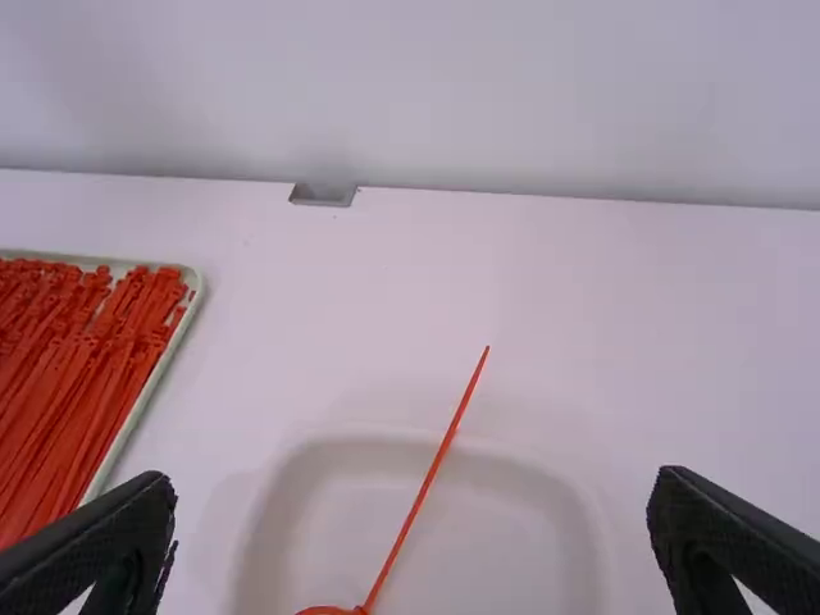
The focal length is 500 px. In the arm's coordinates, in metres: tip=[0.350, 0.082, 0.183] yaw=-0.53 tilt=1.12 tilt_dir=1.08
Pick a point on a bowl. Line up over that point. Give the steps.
Bowl: at (537, 511)
Going straight down, the gripper lands: below the picture
Offset right in the picture ≈ 0.051 m
Offset up in the picture ≈ 0.057 m
Picture right, in the arm's axes = (cos(yaw), sin(yaw)) = (cos(-0.53), sin(-0.53)) = (0.863, -0.506)
Picture up, in the arm's axes = (-sin(yaw), cos(yaw)) = (0.506, 0.863)
Move = offset right * picture right + offset up * picture up = 0.051 * (0.863, -0.506) + 0.057 * (0.506, 0.863) = (0.073, 0.023) m
New position = tip + move = (0.350, 0.082) + (0.073, 0.023) = (0.423, 0.105) m
Length of the move = sqrt(0.073^2 + 0.023^2) = 0.077 m
Lined up already (within 0.02 m)? 0.077 >= 0.02, so no
